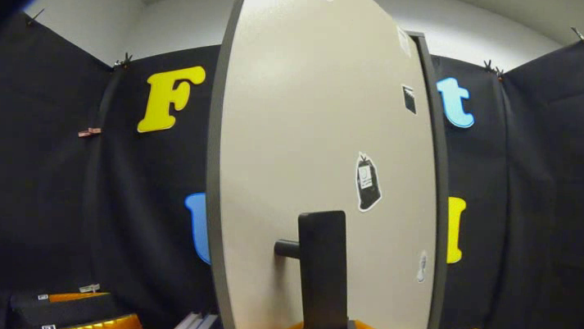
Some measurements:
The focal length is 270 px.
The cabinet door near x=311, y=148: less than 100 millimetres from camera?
No.
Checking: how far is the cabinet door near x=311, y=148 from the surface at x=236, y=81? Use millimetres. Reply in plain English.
Straight-line distance, the cabinet door near x=311, y=148 to the surface at x=236, y=81: 74 millimetres.
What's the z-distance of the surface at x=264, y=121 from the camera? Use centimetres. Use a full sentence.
The surface at x=264, y=121 is at a depth of 16.3 centimetres.
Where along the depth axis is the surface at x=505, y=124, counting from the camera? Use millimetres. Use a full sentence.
Looking through the camera, the surface at x=505, y=124 is about 815 millimetres away.
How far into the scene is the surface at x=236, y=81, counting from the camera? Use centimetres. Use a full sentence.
The surface at x=236, y=81 sits 15.2 centimetres from the camera.
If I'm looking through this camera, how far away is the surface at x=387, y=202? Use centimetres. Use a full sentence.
The distance from the camera to the surface at x=387, y=202 is 24.1 centimetres.
